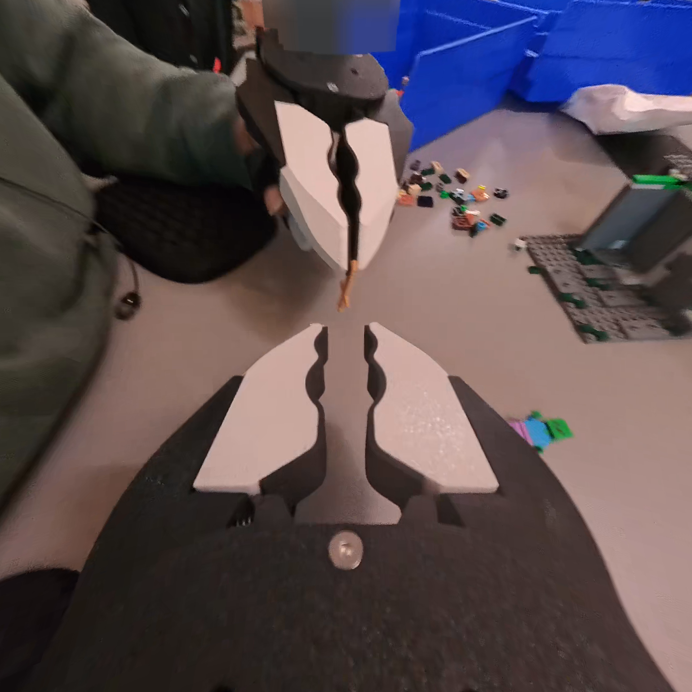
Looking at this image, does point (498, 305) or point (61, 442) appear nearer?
point (61, 442)

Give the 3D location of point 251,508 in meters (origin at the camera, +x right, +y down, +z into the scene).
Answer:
(-0.021, 0.035, 0.063)

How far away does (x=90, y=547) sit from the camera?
14.9cm

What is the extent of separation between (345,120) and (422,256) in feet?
0.45

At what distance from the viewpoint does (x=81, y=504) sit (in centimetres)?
16.0

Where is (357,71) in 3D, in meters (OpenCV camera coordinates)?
(0.006, -0.157, 0.166)

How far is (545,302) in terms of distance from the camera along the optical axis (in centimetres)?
25.1

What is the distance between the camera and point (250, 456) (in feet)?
0.23

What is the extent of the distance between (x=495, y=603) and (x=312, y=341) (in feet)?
0.28

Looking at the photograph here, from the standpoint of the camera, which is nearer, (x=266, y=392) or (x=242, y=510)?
(x=242, y=510)

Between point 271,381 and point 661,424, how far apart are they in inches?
10.33

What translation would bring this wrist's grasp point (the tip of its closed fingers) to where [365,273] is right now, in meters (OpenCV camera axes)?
(0.017, -0.057, 0.118)

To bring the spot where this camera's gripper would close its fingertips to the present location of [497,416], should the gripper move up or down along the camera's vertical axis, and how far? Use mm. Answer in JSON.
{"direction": "down", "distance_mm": 28}

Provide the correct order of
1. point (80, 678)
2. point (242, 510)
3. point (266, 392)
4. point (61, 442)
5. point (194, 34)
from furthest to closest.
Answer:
point (194, 34) > point (61, 442) > point (266, 392) > point (242, 510) > point (80, 678)

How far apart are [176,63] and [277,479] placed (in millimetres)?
1351

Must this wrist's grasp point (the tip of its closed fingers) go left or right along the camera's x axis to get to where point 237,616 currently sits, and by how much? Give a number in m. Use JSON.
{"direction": "left", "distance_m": 0.016}

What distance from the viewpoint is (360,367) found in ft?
0.69

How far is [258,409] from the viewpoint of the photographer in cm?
8.2

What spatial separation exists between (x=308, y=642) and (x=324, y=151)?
0.17 metres

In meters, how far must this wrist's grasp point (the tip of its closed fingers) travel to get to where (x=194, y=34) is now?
1.31

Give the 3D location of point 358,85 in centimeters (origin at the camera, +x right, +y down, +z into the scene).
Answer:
(0.7, -14.6, 16.3)

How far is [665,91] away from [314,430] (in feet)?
2.47

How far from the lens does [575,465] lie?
0.18 meters

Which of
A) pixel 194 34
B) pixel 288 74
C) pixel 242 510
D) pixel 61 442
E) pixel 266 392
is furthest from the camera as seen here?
pixel 194 34

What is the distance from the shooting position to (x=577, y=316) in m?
0.24

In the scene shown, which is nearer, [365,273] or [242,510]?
[242,510]

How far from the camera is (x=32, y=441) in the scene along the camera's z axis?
0.15 meters
